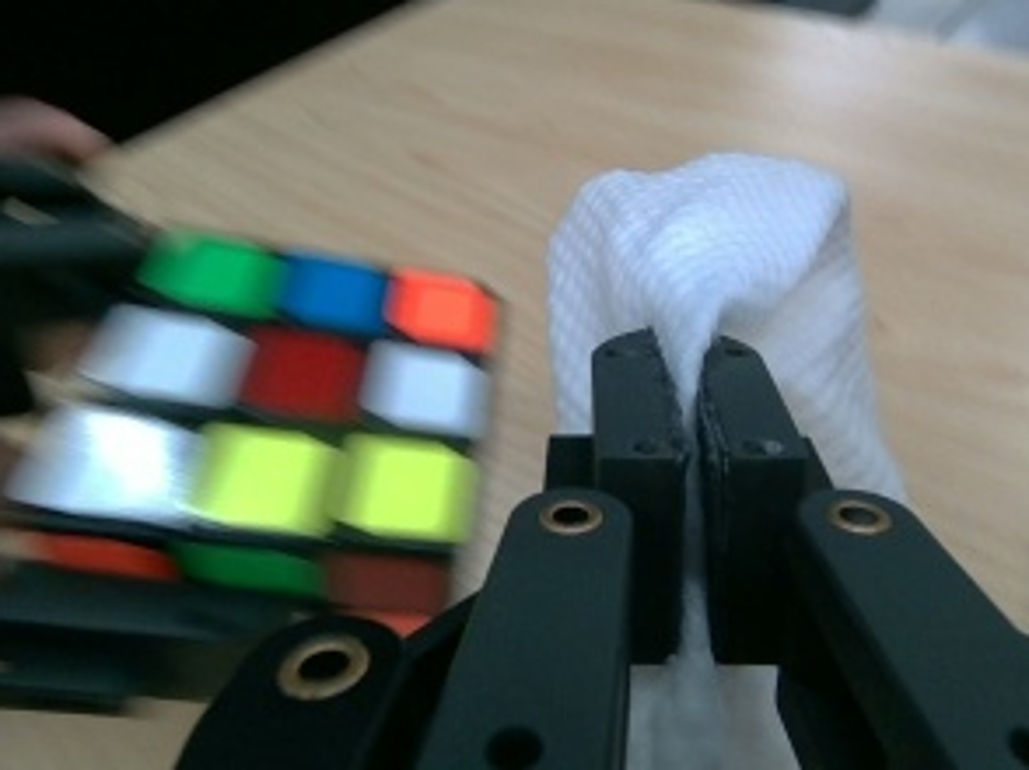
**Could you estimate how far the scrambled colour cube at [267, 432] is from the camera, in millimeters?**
Approximately 106 mm.

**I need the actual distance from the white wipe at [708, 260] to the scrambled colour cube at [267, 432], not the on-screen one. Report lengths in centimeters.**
Best guess: 6.8 cm.

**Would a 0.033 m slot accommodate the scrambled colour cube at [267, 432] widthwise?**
Nope.

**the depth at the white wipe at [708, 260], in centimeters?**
11.5 cm from the camera.

